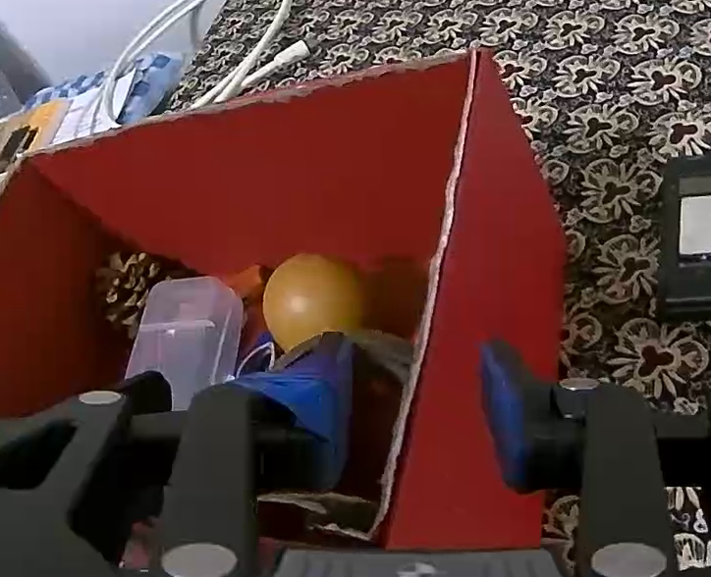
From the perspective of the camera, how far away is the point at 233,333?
0.384 metres

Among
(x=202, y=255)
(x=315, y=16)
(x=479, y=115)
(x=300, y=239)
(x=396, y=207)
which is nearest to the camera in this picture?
(x=479, y=115)

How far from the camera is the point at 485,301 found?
242 millimetres

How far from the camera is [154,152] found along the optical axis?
0.367 metres

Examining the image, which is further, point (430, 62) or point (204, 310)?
point (204, 310)

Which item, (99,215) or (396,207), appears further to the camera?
(99,215)

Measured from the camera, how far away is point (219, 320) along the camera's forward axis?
14.86 inches

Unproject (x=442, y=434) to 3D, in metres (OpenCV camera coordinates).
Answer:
(0.024, 0.041, 0.202)

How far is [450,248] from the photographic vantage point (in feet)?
0.711

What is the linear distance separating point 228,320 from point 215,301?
1.2cm

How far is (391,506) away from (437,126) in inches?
7.02

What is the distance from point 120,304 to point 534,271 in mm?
258

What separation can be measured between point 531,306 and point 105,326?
282 mm

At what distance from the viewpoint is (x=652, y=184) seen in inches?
13.66

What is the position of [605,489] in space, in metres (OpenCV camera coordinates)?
(0.025, 0.021, 0.071)

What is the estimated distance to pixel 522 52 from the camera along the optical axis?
453 millimetres

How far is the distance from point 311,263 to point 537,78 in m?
0.198

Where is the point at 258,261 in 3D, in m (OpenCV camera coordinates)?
(-0.057, -0.015, 0.430)

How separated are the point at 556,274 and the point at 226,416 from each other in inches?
10.41

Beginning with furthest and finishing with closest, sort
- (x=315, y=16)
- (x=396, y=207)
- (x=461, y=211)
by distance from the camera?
(x=315, y=16)
(x=396, y=207)
(x=461, y=211)

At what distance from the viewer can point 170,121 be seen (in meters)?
0.345

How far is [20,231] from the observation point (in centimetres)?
39.9

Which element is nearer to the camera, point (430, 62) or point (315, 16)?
point (430, 62)
